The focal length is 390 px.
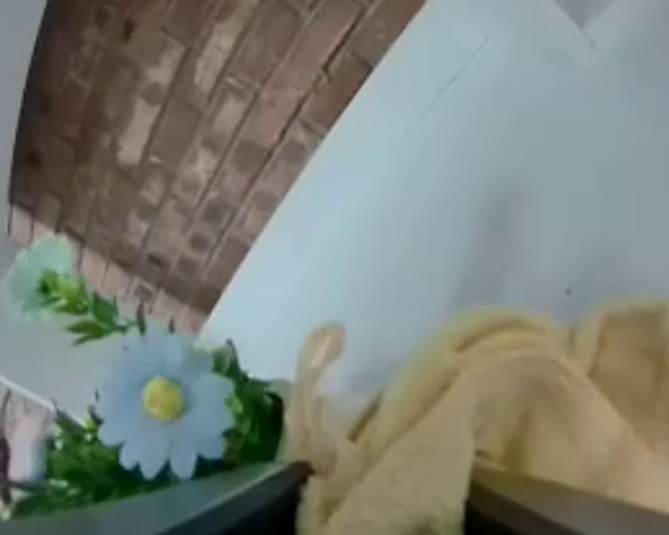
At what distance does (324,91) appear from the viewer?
1.734 feet

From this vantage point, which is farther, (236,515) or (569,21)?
(569,21)

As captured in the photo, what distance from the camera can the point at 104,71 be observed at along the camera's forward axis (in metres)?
0.52

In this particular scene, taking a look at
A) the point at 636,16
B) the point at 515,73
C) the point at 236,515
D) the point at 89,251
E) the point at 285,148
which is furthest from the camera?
the point at 89,251

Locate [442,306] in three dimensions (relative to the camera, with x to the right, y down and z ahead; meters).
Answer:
(0.067, 0.024, 0.235)

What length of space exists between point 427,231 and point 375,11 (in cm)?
35.0

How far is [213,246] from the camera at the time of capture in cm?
69.8

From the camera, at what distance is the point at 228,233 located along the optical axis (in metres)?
0.68

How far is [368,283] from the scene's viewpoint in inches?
13.79

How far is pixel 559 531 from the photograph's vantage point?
0.06 metres

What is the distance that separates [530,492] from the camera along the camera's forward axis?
0.07 meters

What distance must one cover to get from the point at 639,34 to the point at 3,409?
5.624 feet

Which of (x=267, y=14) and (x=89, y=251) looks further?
(x=89, y=251)

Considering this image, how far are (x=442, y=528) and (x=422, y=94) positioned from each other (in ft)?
1.49

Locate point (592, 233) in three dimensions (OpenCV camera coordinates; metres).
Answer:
(0.118, -0.016, 0.158)

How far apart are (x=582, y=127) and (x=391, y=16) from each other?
37.6 centimetres

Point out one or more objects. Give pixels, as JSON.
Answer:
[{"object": "yellow cloth", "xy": [448, 443]}]

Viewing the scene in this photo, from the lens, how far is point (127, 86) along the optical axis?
0.53 m
